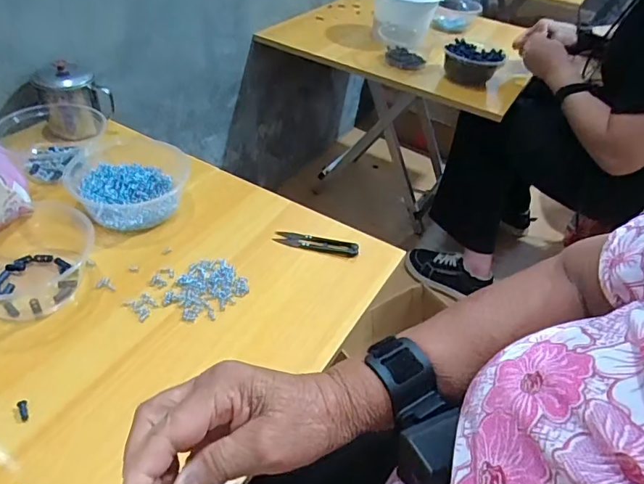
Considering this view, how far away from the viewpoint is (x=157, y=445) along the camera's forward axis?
25.3 cm

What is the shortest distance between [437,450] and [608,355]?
11.3cm

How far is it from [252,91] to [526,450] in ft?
3.736

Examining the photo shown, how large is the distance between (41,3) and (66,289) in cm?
44.2

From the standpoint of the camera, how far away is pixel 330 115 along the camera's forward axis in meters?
1.623

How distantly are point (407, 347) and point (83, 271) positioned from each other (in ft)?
1.207

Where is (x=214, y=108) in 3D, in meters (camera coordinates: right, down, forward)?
(-0.242, -0.300, 1.065)

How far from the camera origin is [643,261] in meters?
0.260

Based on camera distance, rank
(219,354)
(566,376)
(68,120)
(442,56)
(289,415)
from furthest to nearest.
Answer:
(442,56) > (68,120) > (219,354) > (289,415) > (566,376)

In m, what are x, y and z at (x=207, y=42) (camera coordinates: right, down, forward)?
(-0.230, -0.399, 0.949)

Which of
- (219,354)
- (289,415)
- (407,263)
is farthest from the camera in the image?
(407,263)

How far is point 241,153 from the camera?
1.258 meters

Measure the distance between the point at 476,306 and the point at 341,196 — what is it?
144.4 cm

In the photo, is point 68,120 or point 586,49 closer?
point 68,120

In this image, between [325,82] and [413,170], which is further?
[413,170]

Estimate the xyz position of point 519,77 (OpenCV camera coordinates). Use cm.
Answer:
(43.5, -36.3, 106.2)

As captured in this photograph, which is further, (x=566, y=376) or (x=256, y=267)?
(x=256, y=267)

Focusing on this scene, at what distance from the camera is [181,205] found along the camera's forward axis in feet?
2.015

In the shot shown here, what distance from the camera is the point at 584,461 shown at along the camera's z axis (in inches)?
7.11

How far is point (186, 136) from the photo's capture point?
3.493 ft

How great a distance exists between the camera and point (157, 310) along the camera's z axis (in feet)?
1.589

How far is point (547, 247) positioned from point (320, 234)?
1079 millimetres

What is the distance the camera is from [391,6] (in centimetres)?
105.0
